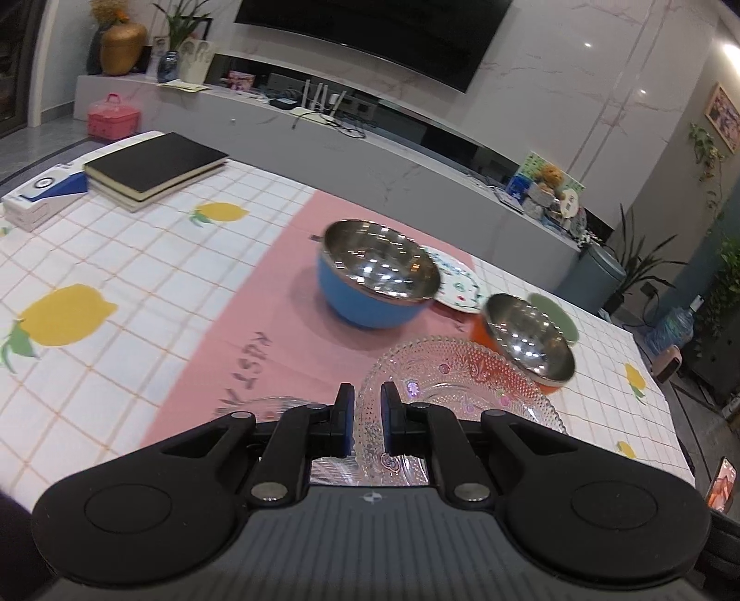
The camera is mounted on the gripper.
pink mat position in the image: (259, 324)
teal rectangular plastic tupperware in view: 0
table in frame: 1
